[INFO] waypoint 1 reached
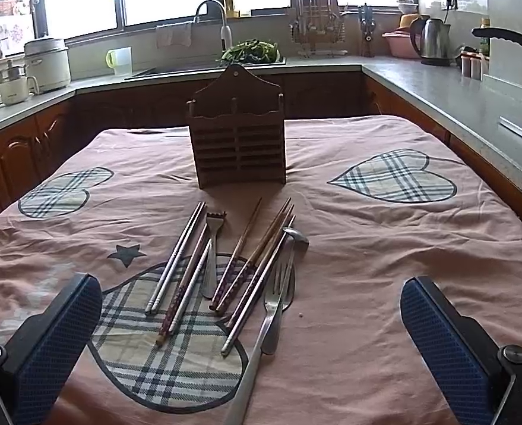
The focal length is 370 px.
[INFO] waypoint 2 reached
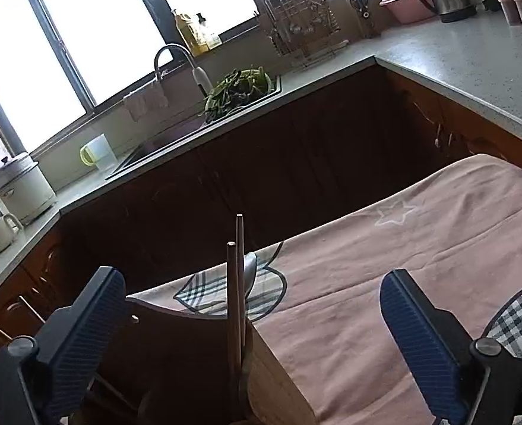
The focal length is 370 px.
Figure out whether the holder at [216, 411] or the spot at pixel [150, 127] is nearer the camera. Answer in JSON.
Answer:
{"estimate": "holder at [216, 411]"}
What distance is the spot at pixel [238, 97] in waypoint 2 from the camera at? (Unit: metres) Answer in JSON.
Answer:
{"estimate_m": 1.39}
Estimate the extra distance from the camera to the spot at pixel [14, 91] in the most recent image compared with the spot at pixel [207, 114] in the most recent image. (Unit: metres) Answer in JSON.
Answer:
{"estimate_m": 0.48}
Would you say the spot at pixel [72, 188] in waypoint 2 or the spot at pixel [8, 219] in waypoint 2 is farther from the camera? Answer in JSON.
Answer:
{"estimate": "spot at pixel [72, 188] in waypoint 2"}
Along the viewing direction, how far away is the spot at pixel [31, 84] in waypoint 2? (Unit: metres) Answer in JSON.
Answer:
{"estimate_m": 1.91}
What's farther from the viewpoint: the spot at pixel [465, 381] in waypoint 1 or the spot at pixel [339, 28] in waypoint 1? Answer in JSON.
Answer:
{"estimate": "spot at pixel [339, 28] in waypoint 1"}
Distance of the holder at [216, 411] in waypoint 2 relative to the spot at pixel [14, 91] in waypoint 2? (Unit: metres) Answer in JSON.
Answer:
{"estimate_m": 2.51}
